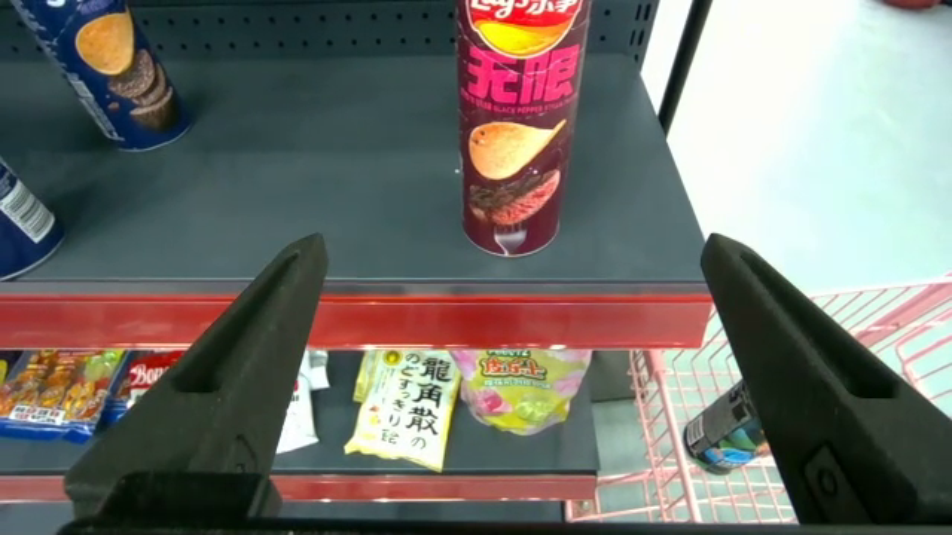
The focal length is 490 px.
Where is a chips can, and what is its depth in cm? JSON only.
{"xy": [91, 39], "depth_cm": 33.5}
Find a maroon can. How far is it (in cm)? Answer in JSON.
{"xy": [521, 36], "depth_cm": 20.1}
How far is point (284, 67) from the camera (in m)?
0.493
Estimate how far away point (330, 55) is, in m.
0.505
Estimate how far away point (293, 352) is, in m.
0.107
